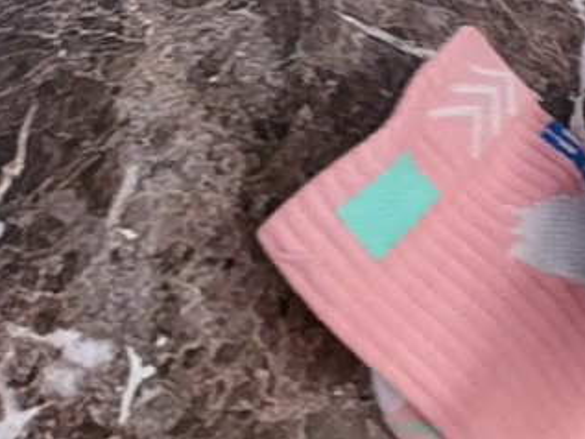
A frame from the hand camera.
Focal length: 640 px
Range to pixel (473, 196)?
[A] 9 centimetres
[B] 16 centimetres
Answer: [B]
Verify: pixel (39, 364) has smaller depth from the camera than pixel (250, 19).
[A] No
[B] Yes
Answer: [B]
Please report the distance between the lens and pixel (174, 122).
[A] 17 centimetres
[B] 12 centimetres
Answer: [A]
